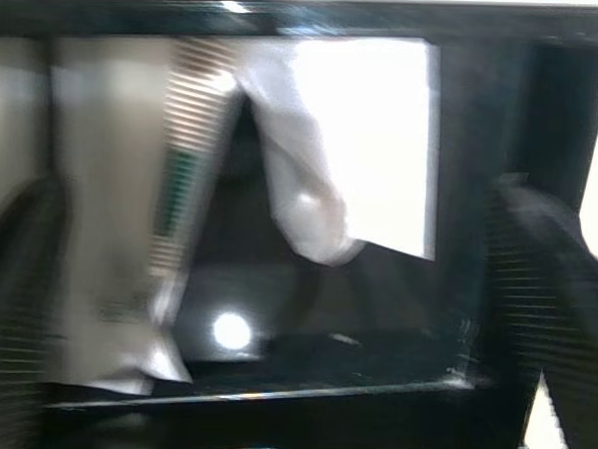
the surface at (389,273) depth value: 24.0 centimetres
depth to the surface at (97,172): 18.5 centimetres
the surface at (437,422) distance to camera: 24.1 centimetres
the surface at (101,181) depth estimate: 18.6 centimetres
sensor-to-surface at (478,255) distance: 24.4 centimetres
